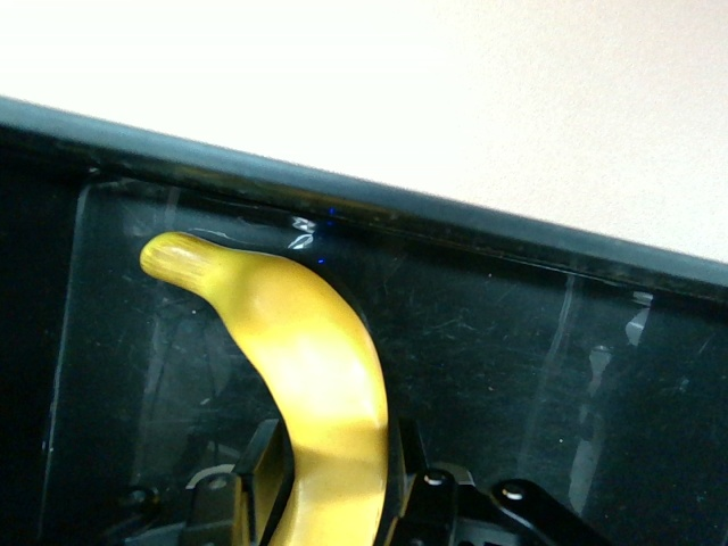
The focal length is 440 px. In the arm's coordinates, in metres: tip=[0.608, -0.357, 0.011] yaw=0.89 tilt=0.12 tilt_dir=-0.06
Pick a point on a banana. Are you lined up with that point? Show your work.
Banana: at (302, 336)
Going straight down, the gripper lands at: (339, 444)
Gap right in the image ≈ -0.011 m
Gap up in the image ≈ 0.048 m
Image right, in the arm's axes = (cos(yaw), sin(yaw)) = (cos(0.89), sin(0.89)) = (0.629, 0.777)
Image up, in the arm's axes = (-sin(yaw), cos(yaw)) = (-0.777, 0.629)
Move = gap right × image right + gap up × image up = -0.011 × (0.629, 0.777) + 0.048 × (-0.777, 0.629) = (-0.044, 0.022) m
Target = tip + move = (0.608, -0.357) + (-0.044, 0.022) = (0.564, -0.335) m
Length of the move = √((-0.044)² + 0.022²) = 0.049 m
Lined up (within 0.02 m)? 0.049 ≥ 0.02, so no
